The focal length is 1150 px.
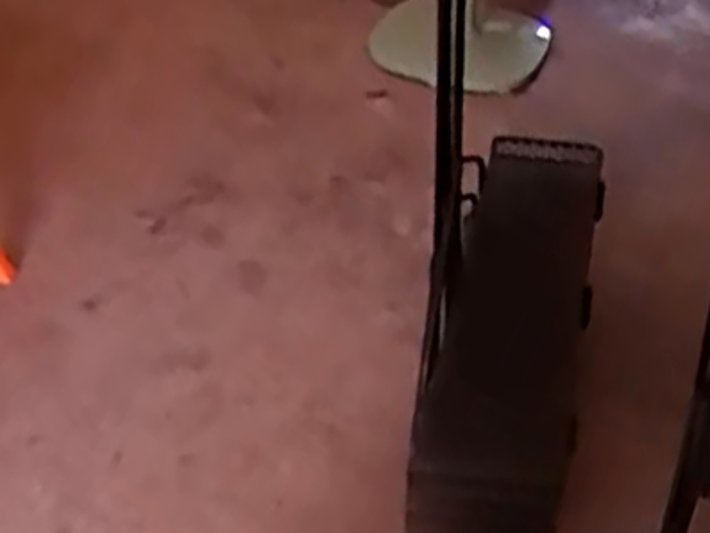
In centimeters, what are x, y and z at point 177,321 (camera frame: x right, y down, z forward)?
(-22.1, 7.1, 149.9)

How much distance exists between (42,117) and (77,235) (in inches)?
13.41

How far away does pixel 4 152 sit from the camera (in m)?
1.890

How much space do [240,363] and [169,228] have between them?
25.7 centimetres

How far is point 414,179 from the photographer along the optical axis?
1720mm

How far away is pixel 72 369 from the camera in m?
1.429

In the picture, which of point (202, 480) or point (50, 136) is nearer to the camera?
point (202, 480)

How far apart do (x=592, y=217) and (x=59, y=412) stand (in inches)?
26.38

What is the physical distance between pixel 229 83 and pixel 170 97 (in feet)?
0.324

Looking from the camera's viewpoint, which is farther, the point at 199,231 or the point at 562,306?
the point at 199,231

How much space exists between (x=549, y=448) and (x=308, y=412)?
0.349m

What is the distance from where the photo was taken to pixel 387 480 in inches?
50.99

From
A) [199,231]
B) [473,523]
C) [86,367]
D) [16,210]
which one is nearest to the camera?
[473,523]

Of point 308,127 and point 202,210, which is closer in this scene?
point 202,210

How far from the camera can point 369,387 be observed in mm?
1417

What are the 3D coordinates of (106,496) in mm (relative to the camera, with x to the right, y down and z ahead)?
(-266, 250, 1270)

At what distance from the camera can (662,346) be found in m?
1.486

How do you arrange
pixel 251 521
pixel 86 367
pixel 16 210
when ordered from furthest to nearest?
pixel 16 210
pixel 86 367
pixel 251 521

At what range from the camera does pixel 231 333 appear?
1.486 m

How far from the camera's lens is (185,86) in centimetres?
188.2

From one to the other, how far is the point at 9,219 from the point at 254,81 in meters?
0.421

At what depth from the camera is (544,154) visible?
143.4cm

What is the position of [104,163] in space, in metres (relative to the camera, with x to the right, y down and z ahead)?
(-0.360, -0.147, 1.766)
